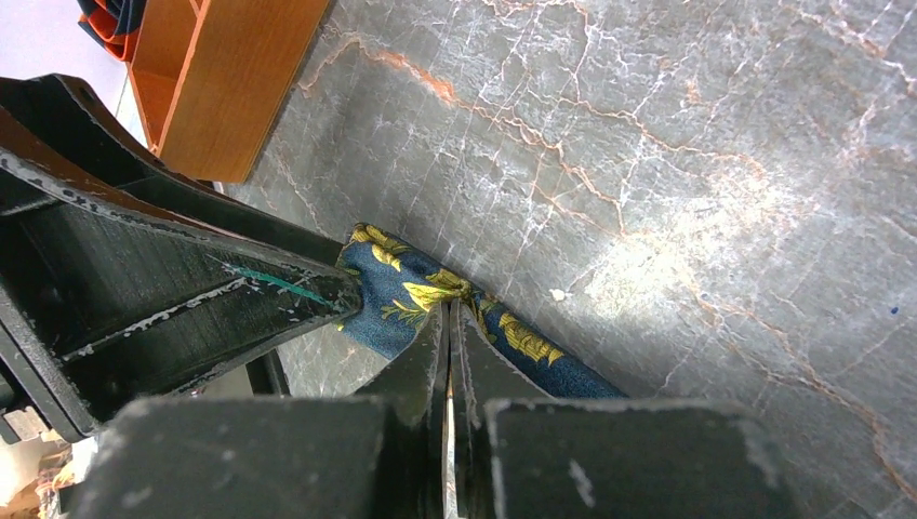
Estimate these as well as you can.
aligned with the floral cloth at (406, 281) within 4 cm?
Yep.
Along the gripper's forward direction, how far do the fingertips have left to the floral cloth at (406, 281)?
Around 0.9 cm.
